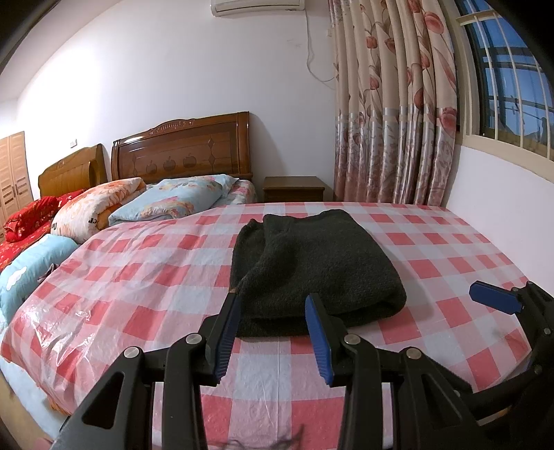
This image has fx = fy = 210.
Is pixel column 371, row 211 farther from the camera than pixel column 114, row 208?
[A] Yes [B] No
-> B
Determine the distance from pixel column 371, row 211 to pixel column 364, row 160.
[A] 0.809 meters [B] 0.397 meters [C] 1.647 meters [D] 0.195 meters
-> A
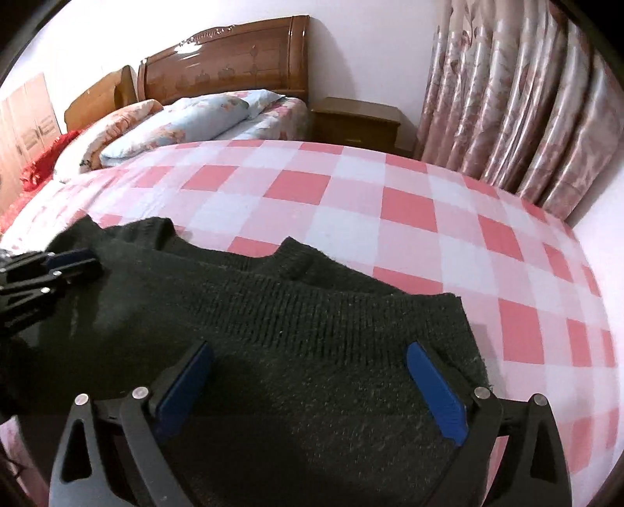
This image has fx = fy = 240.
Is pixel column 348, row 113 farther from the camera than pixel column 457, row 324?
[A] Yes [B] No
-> A
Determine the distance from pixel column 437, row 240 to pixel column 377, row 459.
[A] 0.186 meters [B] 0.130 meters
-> A
